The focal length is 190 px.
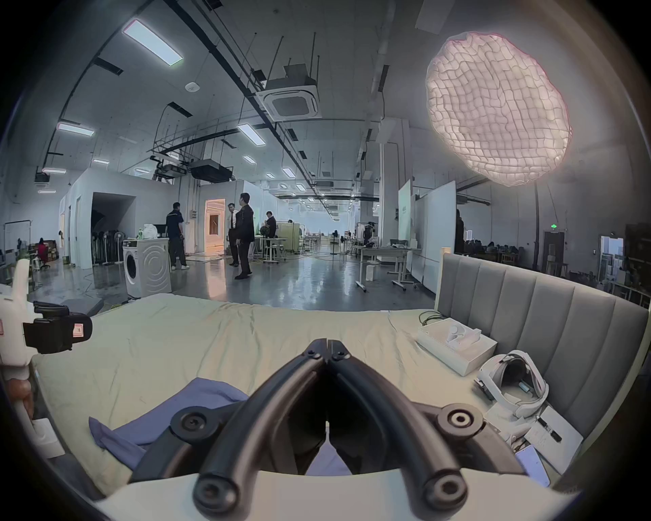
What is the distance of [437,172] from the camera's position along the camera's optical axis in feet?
19.769

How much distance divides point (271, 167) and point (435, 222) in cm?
686.8

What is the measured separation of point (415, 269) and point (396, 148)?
4.199 metres

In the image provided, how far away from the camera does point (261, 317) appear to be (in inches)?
36.52

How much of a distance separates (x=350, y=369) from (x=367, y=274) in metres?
3.889

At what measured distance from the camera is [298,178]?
24.419 feet

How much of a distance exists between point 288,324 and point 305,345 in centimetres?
20.5

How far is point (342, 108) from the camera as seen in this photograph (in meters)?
4.725

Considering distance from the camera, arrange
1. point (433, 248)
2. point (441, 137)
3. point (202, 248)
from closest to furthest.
point (441, 137) → point (433, 248) → point (202, 248)

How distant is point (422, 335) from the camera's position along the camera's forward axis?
2.246 feet

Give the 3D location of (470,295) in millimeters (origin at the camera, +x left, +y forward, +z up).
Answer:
(-673, 725, -163)

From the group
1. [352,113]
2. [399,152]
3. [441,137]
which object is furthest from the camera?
[399,152]

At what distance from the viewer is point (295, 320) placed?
36.93 inches

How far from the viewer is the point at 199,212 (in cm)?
672.2

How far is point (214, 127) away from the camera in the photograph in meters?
4.260

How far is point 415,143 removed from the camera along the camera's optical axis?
5.634 m

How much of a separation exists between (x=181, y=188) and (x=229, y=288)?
612.8cm

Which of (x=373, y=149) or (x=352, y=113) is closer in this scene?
(x=352, y=113)

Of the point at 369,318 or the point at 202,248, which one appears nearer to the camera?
the point at 369,318

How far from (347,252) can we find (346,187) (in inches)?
107.89

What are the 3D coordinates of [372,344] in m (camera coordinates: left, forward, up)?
(-0.191, 0.723, -0.337)

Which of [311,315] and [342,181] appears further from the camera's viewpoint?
[342,181]

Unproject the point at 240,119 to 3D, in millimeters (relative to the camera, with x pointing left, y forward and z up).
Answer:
(2213, 3864, 3709)
